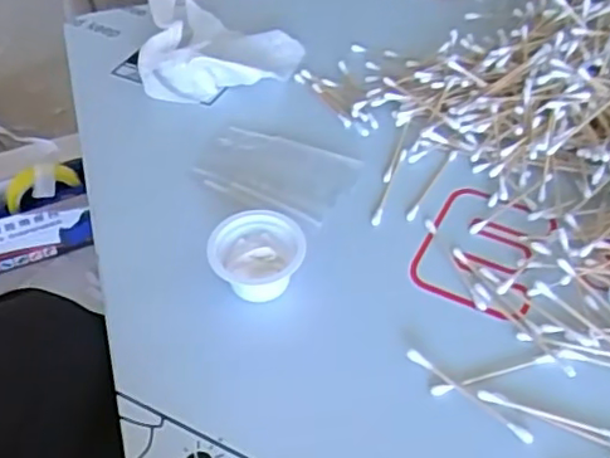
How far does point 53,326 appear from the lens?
40.3 centimetres

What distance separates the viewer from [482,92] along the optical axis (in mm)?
502

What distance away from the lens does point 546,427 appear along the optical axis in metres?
0.35

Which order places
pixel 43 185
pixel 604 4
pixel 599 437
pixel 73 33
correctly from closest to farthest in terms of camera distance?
1. pixel 599 437
2. pixel 604 4
3. pixel 73 33
4. pixel 43 185

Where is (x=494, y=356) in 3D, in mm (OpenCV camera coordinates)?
(101, 68, 383)

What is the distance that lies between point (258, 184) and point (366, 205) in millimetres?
72

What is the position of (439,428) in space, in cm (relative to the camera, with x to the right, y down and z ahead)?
(6.7, 9.9, 35.5)

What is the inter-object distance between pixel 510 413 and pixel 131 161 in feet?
0.98

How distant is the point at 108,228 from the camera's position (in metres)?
0.45

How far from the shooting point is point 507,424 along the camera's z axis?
352 millimetres

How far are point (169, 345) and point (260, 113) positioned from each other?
0.660 feet

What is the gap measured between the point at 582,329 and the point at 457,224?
0.323ft

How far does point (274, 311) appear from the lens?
0.41m

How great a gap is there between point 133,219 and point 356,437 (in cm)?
20.2

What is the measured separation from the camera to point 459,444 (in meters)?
0.35

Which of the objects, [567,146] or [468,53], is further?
[468,53]

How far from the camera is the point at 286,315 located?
1.332 ft

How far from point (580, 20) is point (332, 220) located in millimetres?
234

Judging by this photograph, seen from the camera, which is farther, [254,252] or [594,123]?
[594,123]

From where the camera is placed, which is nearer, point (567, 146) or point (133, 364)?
point (133, 364)

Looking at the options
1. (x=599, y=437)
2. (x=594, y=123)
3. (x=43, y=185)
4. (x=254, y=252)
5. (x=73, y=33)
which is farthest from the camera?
(x=43, y=185)

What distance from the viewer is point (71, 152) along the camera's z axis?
103.0 cm

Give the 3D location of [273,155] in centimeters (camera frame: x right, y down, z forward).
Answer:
(-2.1, -5.0, 48.6)
